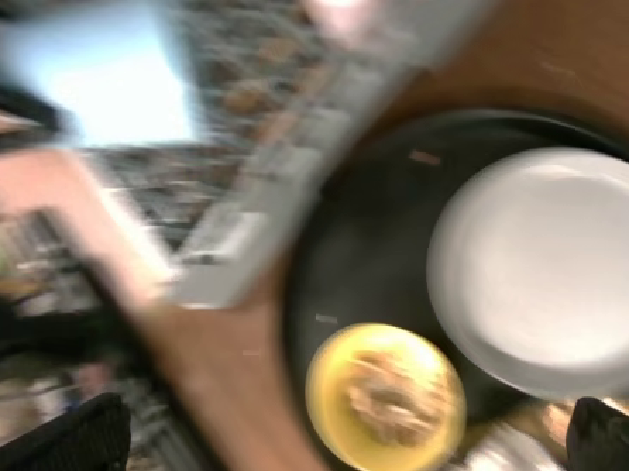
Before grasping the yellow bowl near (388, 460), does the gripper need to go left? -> No
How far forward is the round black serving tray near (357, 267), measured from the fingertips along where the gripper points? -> 0.311 m
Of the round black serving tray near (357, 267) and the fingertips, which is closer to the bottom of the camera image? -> The fingertips
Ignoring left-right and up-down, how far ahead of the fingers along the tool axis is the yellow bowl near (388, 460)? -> 0.199 m
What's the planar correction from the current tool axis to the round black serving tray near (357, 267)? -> 0.009 m right and 0.119 m down
